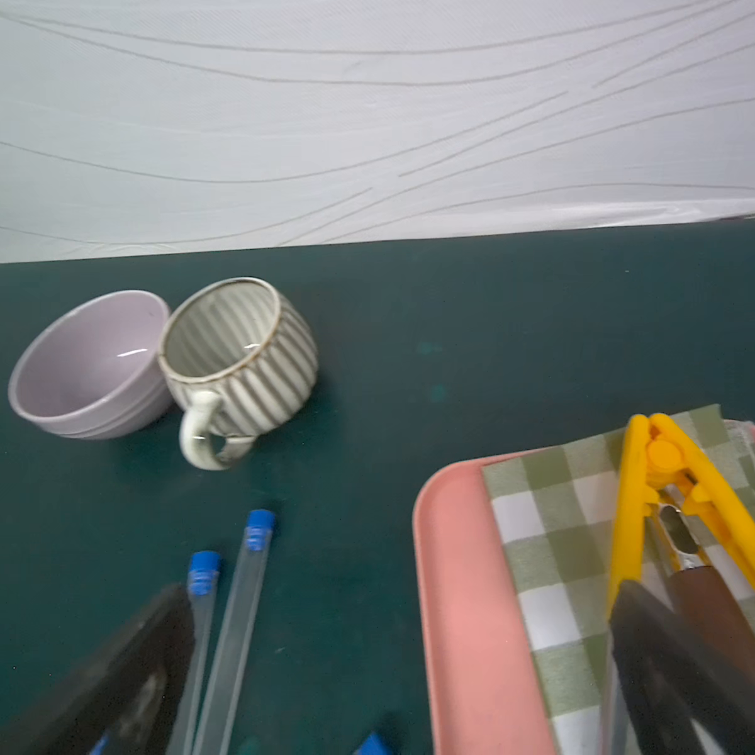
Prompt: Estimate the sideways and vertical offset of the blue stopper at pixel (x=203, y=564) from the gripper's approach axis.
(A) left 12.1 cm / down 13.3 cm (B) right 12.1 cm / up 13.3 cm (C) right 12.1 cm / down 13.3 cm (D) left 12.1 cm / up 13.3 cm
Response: A

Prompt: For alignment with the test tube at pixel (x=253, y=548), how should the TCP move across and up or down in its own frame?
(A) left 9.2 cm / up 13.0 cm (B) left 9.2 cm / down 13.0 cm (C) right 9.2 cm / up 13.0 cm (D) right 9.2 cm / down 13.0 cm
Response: B

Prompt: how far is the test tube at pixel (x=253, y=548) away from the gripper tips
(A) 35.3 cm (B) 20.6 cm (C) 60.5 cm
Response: B

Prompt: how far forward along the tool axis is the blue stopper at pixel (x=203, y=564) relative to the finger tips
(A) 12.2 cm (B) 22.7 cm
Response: A

